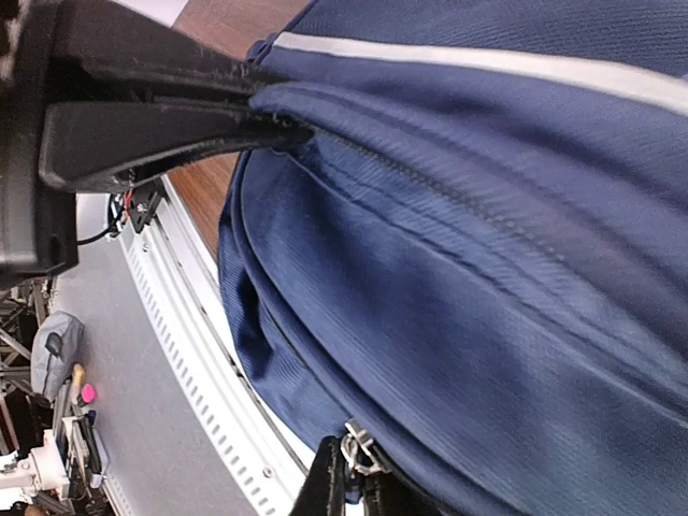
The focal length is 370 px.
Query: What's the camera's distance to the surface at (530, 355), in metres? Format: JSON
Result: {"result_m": 0.079}
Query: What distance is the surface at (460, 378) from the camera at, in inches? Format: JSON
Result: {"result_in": 3.2}
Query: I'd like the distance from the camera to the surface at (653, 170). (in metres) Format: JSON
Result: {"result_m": 0.073}
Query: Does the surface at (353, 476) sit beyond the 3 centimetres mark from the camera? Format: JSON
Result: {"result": true}
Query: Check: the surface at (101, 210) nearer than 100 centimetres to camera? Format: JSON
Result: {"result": true}
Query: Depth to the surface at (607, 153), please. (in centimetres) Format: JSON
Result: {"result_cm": 8.1}
